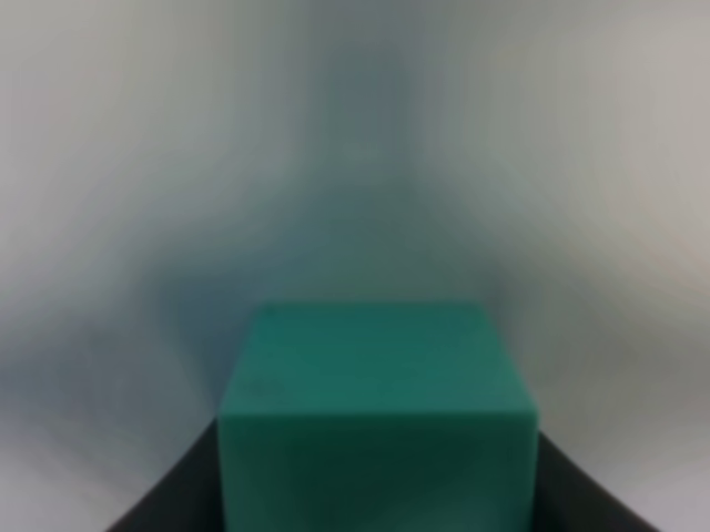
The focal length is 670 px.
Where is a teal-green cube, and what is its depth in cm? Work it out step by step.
Pixel: (373, 418)
Edges: (219, 417), (537, 417)
Size in the image = 537 - 219 = 318 px
Real size: about 4.3 cm
Depth = focal length * real size / size in the image = 670 * 4.3 / 318 = 9.1 cm
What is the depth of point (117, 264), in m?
0.124
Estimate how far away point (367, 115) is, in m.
0.118
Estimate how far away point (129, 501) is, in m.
0.139
